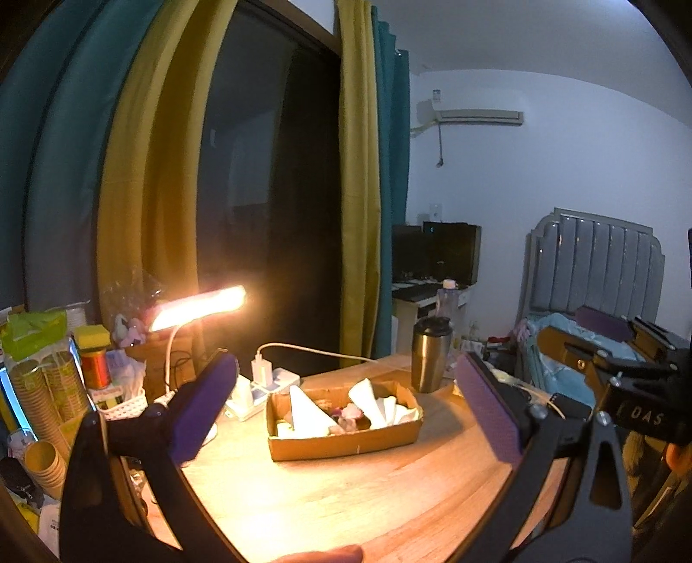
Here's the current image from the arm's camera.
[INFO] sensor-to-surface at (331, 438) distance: 35.1 cm.
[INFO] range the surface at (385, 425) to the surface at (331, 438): 9.7 cm.
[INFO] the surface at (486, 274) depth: 194.7 cm.
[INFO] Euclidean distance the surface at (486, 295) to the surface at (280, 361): 173.3 cm.
